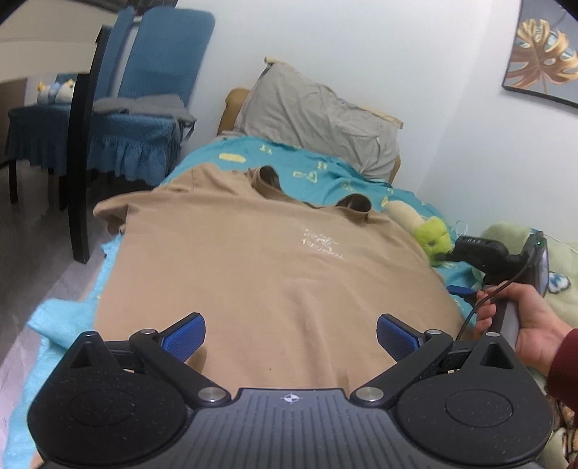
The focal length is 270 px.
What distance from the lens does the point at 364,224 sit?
0.50 meters

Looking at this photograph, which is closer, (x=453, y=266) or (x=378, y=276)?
(x=378, y=276)

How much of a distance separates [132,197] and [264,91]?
809 millimetres

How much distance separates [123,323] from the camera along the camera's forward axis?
6.70 inches

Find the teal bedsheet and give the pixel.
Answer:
(318, 170)

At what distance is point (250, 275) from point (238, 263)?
20 mm

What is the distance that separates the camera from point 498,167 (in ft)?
2.90

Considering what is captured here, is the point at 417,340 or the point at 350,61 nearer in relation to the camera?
the point at 417,340

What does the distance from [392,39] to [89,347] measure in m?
1.49

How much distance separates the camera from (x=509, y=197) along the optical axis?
82.3 centimetres

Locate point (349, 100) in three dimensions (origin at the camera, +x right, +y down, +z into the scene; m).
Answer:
(0.270, -0.711, 1.106)

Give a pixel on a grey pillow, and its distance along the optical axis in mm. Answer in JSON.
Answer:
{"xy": [325, 119], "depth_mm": 960}

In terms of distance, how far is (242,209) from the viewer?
1.222ft

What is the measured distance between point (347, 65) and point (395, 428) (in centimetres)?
134.8

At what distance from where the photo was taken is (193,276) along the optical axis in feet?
0.80

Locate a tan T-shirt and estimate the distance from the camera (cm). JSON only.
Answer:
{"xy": [253, 260], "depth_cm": 29.5}

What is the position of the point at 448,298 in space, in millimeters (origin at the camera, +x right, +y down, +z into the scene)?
(252, 75, 377)

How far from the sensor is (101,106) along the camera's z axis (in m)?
0.66

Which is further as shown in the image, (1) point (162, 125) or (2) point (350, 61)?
(2) point (350, 61)

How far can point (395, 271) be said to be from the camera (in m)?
0.39

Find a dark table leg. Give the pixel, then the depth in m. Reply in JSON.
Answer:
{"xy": [80, 162], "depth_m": 0.527}
